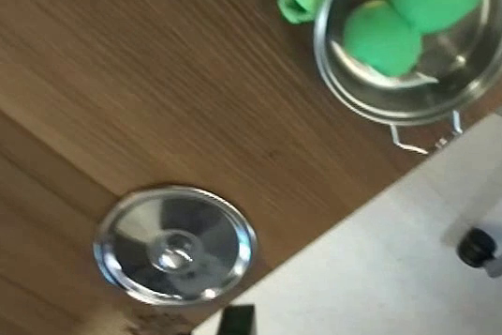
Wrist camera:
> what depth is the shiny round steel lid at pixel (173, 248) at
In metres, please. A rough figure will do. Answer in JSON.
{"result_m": 0.43}
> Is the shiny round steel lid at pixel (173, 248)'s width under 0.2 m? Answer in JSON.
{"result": true}
